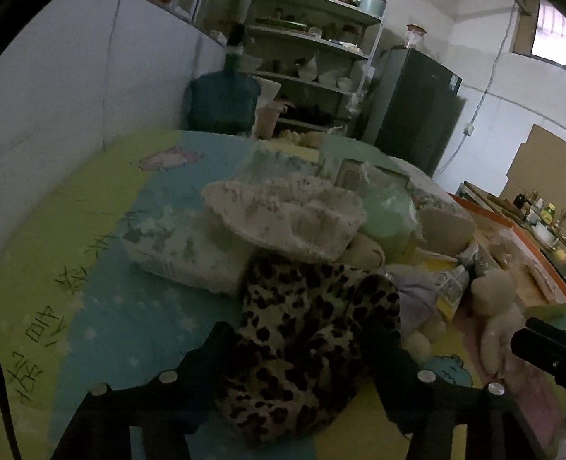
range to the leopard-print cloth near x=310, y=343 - 97 mm
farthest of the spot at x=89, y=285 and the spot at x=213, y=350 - the spot at x=89, y=285
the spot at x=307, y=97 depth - 1918 mm
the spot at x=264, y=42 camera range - 1617 mm
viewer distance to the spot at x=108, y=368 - 86 mm
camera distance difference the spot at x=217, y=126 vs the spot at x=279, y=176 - 652 mm
